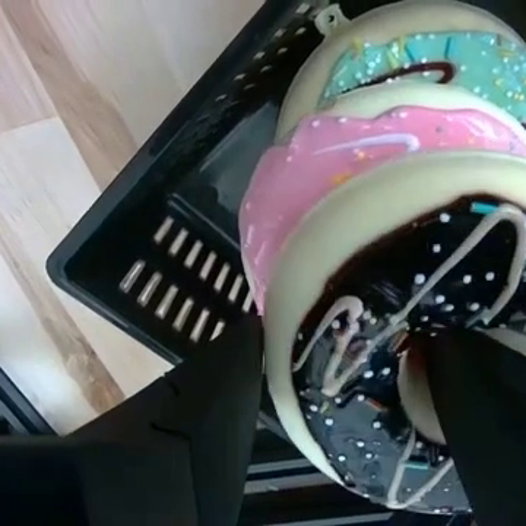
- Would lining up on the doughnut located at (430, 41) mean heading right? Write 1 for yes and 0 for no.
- 1
